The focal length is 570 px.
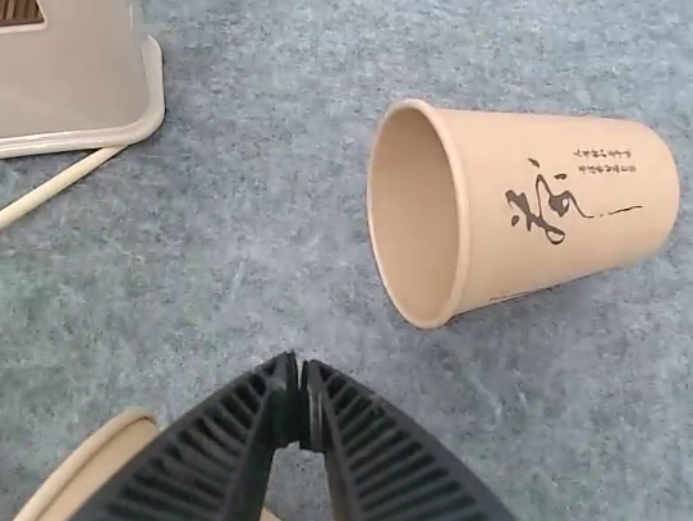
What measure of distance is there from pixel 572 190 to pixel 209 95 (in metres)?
0.159

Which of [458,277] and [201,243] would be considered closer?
[458,277]

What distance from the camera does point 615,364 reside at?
0.677ft

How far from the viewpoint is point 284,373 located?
0.414 ft

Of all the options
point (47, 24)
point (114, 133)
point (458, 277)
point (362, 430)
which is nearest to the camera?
point (362, 430)

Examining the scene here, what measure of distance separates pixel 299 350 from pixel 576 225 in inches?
3.90

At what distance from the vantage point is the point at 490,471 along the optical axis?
0.188 metres

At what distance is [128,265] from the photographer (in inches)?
8.45

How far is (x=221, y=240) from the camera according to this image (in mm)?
221

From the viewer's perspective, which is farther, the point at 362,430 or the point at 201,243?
the point at 201,243

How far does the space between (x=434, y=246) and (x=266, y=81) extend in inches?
4.35

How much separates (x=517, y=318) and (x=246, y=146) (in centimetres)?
12.8

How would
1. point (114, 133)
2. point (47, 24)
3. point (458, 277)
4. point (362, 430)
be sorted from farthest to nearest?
point (114, 133) → point (47, 24) → point (458, 277) → point (362, 430)

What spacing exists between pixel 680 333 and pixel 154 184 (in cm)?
20.8

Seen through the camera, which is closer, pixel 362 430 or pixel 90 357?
pixel 362 430

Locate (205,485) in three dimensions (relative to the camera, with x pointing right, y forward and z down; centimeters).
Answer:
(-2.2, 9.0, 3.5)

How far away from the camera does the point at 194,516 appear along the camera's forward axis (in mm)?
84

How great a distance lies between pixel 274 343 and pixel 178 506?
11.9cm

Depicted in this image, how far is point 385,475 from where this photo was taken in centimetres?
9.2

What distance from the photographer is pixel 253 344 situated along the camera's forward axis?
0.203 m

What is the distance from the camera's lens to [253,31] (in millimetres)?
270

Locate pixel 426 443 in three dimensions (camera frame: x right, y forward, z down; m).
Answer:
(0.014, 0.099, 0.031)

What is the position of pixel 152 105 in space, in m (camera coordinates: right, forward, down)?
(-0.081, 0.240, -0.064)
